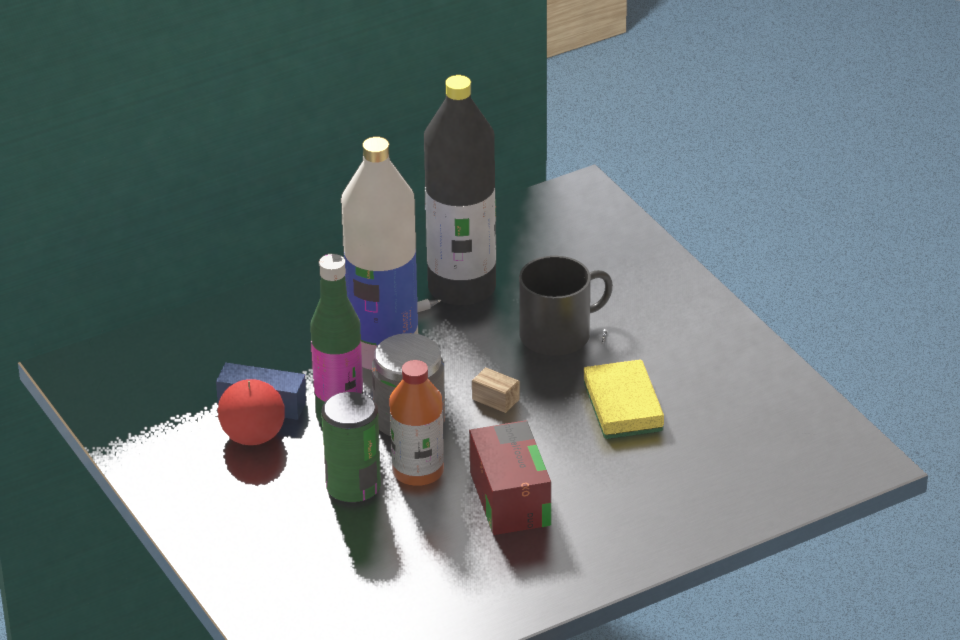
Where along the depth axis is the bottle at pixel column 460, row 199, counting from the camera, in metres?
around 3.99 m
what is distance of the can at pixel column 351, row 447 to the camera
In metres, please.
around 3.73 m
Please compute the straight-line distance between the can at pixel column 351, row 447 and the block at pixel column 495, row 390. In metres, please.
around 0.25 m
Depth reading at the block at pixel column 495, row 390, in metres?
around 3.90 m
